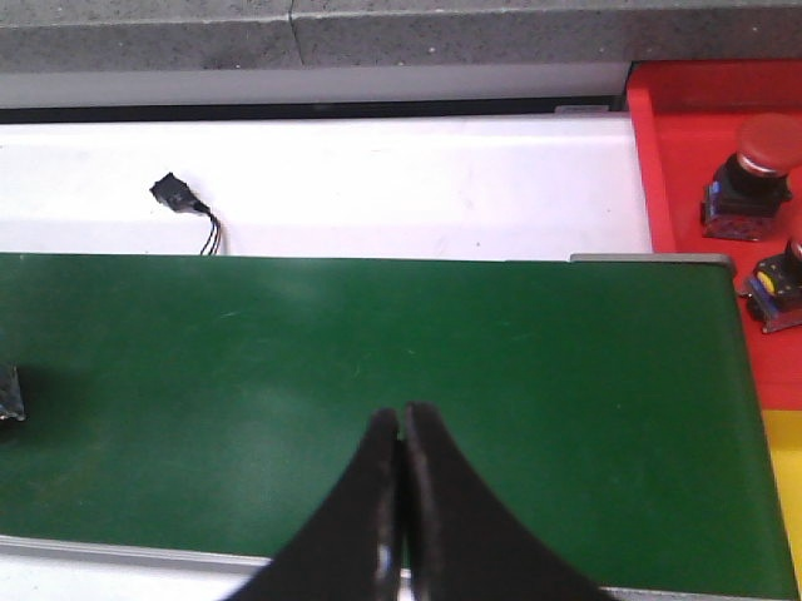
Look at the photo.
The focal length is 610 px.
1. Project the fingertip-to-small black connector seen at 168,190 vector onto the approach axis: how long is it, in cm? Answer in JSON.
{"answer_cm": 33.0}
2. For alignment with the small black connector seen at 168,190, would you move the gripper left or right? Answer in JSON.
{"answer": "left"}
